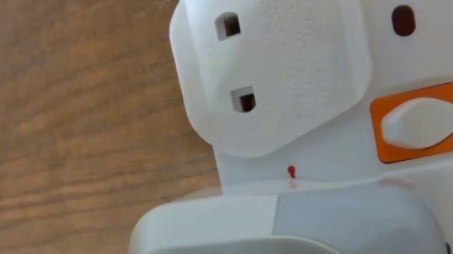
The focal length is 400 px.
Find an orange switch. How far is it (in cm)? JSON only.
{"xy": [414, 105], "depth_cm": 9.3}
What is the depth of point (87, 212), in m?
0.164
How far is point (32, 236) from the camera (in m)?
0.177
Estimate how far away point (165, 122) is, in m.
0.144
